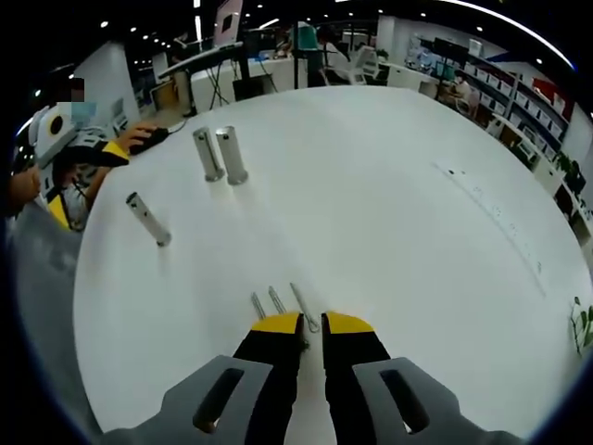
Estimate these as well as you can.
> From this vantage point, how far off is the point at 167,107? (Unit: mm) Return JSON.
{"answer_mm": 3070}
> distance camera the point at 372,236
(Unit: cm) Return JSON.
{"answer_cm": 16.5}
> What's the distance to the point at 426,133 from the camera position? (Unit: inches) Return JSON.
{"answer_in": 12.5}
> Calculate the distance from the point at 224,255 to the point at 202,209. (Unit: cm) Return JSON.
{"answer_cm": 6.9}
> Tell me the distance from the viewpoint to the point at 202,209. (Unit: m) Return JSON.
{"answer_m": 0.188}
